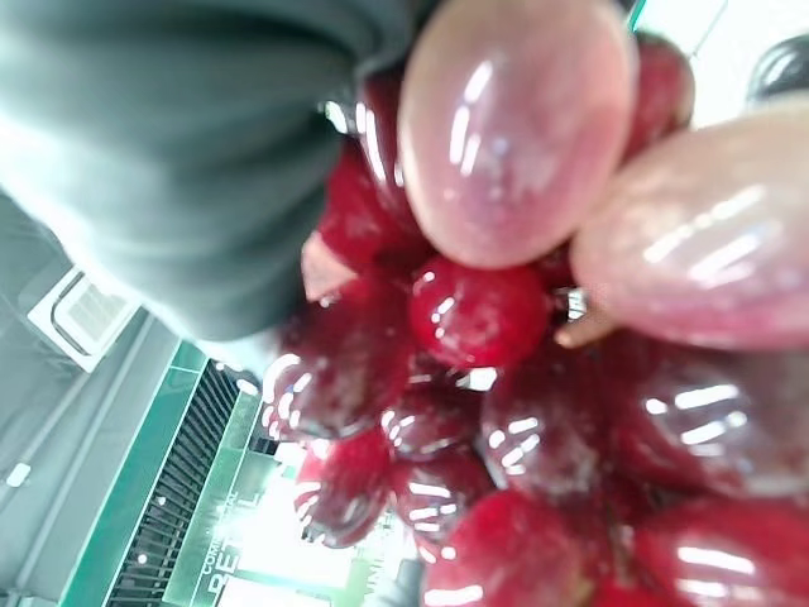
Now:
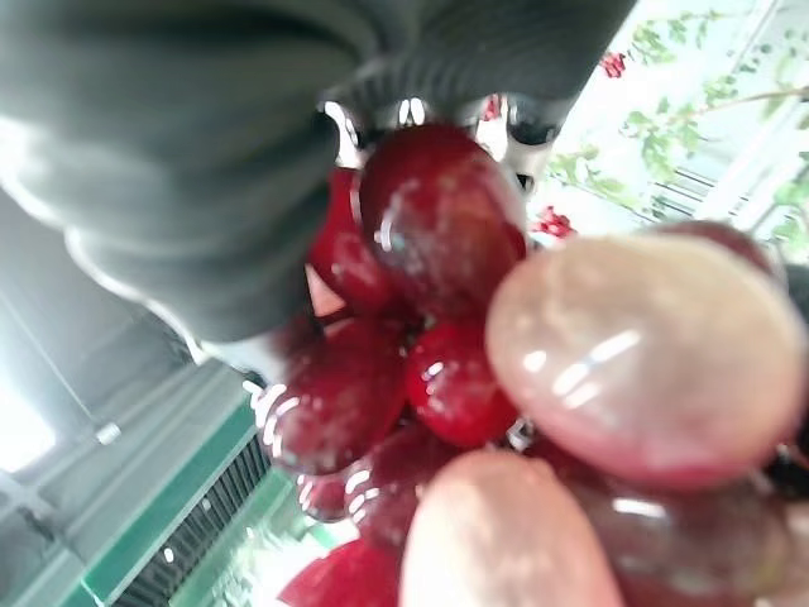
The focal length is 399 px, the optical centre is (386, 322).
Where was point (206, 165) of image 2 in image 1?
on the gripper
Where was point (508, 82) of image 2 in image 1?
out of view
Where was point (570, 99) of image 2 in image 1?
out of view
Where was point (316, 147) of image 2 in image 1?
on the gripper
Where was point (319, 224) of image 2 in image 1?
on the gripper
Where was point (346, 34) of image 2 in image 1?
on the gripper
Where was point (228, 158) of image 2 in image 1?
on the gripper
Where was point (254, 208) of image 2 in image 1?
on the gripper
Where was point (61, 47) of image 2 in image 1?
on the gripper
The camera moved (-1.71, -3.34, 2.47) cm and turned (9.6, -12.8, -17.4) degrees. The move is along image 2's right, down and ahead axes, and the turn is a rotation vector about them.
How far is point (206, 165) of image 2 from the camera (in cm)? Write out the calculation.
In image 1: it moves with the camera, so can't triangulate
Depth by eye ≈ 5.8 cm
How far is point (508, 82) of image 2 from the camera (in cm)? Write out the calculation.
In image 1: out of view, so can't triangulate
Depth by eye ≈ 9.9 cm
